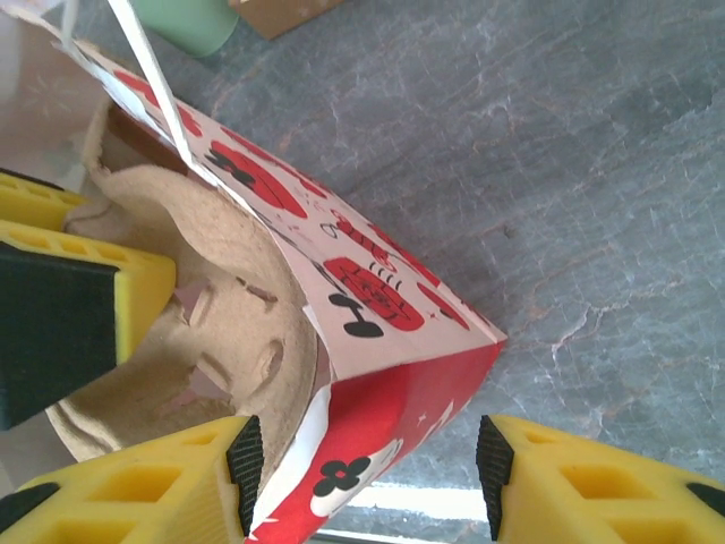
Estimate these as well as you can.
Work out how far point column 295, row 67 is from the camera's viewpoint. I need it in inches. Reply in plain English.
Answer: The range from the camera to point column 295, row 67 is 17.6 in.
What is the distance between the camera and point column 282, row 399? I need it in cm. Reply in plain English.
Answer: The depth of point column 282, row 399 is 12.9 cm.
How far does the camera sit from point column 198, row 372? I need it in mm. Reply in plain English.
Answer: Point column 198, row 372 is at a depth of 180 mm.
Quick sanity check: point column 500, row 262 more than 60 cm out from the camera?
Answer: no
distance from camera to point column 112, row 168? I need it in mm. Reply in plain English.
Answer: Along the camera's viewing axis, point column 112, row 168 is 164 mm out.
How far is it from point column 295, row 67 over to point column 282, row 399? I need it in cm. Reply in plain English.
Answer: The actual distance between point column 295, row 67 and point column 282, row 399 is close to 40.3 cm.
